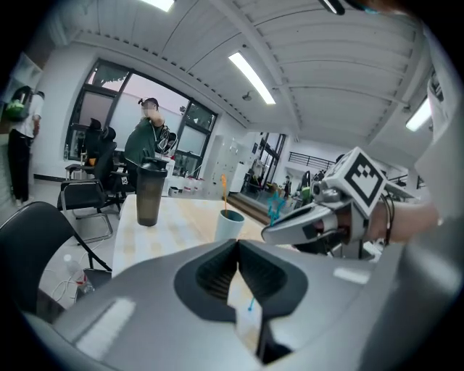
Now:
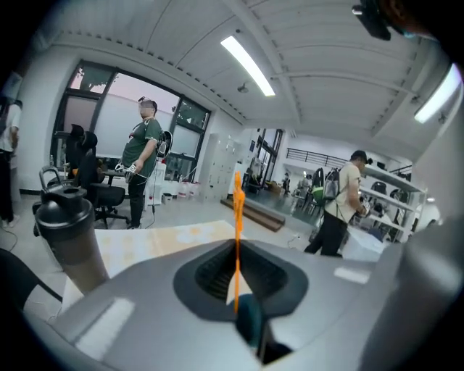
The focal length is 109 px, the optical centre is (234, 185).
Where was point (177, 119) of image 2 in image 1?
[186, 120]
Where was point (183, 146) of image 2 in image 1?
[190, 144]
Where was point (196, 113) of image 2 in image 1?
[202, 114]
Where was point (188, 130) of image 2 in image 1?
[196, 130]
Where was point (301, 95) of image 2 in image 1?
[301, 103]
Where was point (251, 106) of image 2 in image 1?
[255, 111]
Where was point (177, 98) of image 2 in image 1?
[187, 100]
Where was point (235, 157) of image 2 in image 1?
[237, 158]
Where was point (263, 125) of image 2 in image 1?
[266, 129]
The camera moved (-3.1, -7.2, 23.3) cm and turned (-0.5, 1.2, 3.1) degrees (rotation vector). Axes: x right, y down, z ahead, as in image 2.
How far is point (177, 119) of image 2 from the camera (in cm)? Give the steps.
Same point in image 1: (186, 120)
Lens distortion: too large to triangulate
Depth by eye ≈ 231.0 cm
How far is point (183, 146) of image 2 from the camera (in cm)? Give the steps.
Same point in image 1: (190, 144)
Lens distortion: small
With the camera's turn undone = (190, 144) rotated by (0.5, -1.2, -3.1) degrees = (185, 145)
Disparity in x = 185 − 183 = 2 px, too small to triangulate
Depth by eye ≈ 265.4 cm
